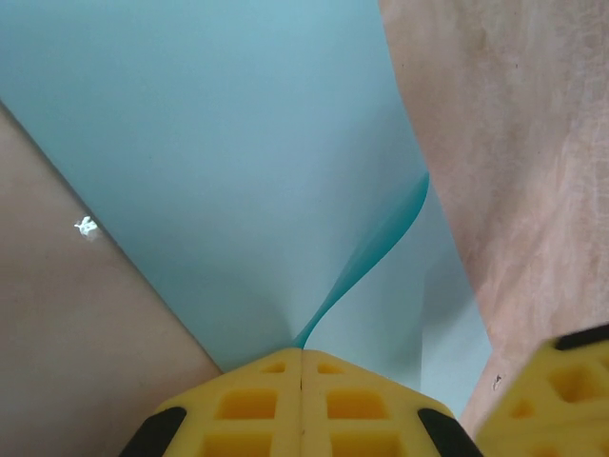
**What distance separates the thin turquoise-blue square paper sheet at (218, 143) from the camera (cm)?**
8.1

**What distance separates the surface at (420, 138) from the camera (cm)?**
12.9

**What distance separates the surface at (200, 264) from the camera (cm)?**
7.9

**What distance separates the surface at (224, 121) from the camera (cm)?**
8.2

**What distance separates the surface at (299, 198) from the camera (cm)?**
9.6

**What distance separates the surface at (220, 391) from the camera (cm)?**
6.9

